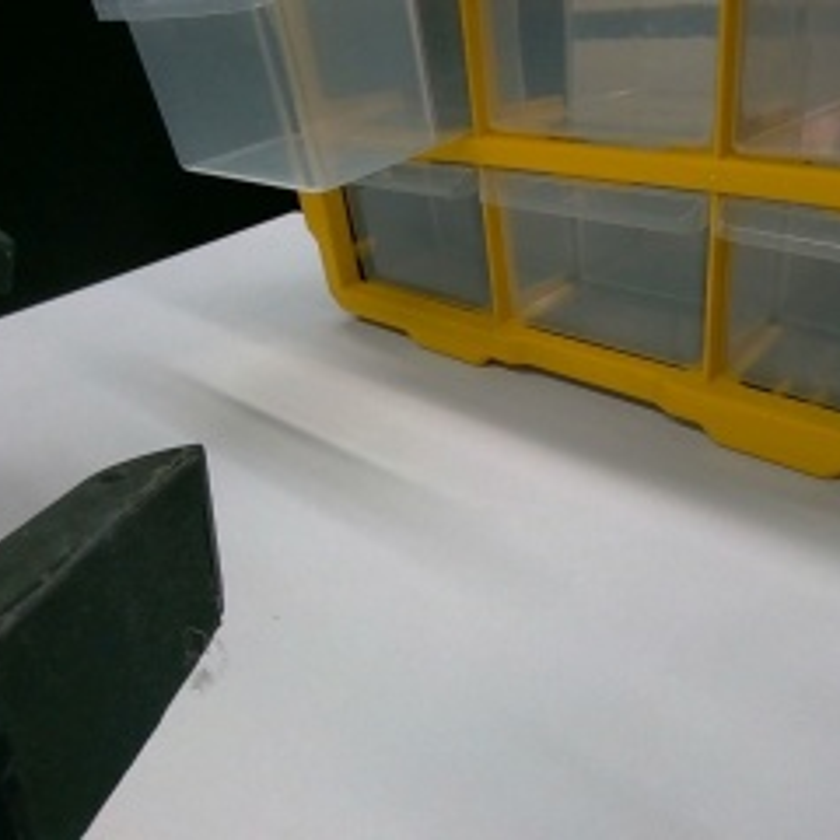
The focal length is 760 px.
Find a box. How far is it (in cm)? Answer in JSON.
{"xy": [306, 89], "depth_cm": 29.2}
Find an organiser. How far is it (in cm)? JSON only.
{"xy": [806, 253], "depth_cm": 26.7}
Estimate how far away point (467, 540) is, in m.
0.293
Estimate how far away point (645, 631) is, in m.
0.246
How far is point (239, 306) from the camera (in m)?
0.526
